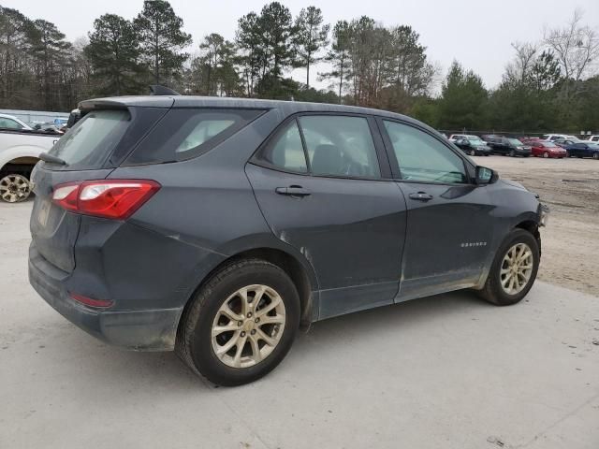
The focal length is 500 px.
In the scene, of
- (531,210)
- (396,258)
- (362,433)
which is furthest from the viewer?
(531,210)

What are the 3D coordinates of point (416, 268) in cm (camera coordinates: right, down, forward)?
(88, 33, 373)

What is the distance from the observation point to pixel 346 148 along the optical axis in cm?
347

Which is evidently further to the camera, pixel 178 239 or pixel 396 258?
pixel 396 258

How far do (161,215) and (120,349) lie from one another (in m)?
1.34

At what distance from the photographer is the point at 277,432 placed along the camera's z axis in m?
2.58

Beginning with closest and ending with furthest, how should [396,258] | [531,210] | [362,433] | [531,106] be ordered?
1. [362,433]
2. [396,258]
3. [531,210]
4. [531,106]

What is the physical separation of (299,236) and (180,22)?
2485 inches

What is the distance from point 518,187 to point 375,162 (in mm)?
1882

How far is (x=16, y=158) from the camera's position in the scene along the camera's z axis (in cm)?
888

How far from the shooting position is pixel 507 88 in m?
59.9

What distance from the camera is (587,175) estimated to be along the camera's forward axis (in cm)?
2319

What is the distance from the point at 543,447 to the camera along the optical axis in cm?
256

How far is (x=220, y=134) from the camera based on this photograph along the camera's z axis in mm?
2916

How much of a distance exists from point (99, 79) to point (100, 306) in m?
61.4

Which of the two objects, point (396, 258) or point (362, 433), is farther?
point (396, 258)

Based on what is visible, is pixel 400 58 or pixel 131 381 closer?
pixel 131 381

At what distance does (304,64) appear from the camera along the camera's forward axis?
63.6 m

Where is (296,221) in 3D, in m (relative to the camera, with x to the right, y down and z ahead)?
(-0.02, -0.02, 3.02)

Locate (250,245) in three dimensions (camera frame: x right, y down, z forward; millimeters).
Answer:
(-281, 121, 2840)

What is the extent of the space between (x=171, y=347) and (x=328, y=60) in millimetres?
68792

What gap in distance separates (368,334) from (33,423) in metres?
2.32

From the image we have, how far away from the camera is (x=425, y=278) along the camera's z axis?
3.83 metres
